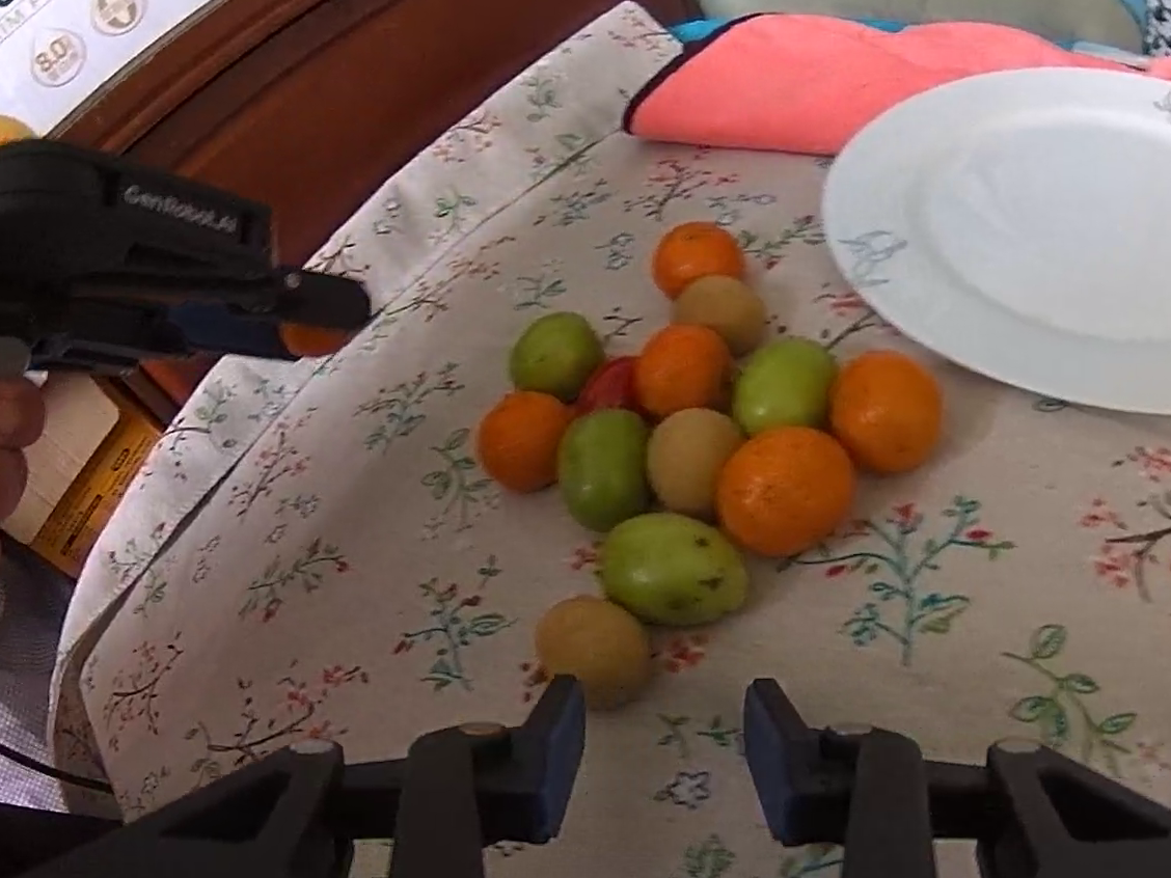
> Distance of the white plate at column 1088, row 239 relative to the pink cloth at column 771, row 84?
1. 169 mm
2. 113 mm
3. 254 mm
1
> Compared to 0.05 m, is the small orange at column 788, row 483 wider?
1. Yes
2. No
2
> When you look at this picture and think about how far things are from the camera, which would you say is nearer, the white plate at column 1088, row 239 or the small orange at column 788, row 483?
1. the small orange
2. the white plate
1
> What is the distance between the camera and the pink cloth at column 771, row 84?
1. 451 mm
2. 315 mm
2
